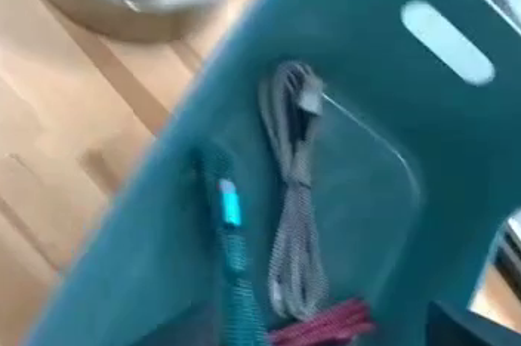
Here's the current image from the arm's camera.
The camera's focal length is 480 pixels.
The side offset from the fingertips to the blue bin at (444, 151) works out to 3.6 inches right.
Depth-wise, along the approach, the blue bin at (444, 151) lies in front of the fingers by 8.3 inches.
